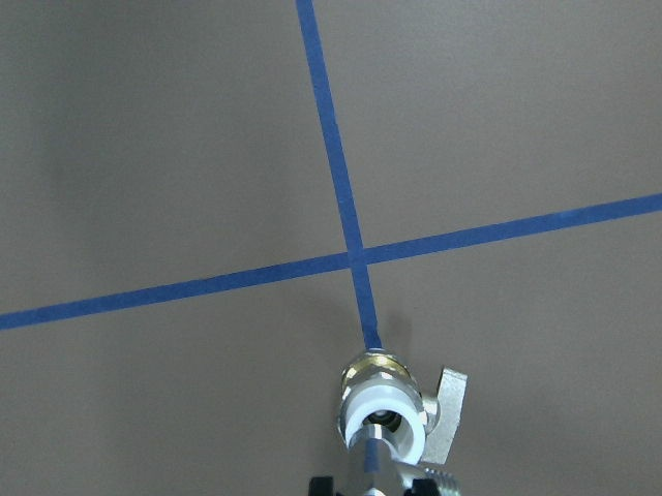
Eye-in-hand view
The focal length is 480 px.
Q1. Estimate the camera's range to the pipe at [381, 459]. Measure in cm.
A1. 16.1

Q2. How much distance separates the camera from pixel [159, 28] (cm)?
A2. 29.7

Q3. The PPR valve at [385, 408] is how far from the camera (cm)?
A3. 19.8

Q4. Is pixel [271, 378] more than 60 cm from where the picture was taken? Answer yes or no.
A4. No.

